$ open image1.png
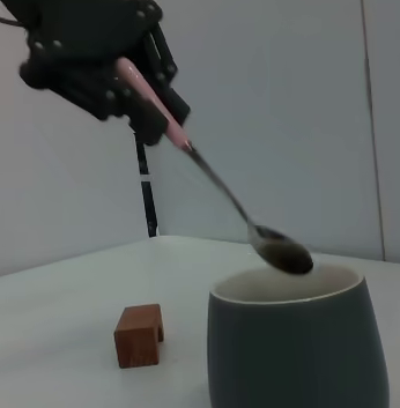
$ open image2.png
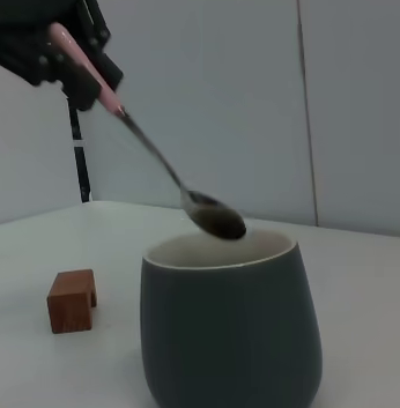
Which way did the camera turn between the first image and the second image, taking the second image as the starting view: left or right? Left.
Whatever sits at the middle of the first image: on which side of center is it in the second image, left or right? Left.
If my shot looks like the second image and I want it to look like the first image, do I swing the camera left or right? Left.
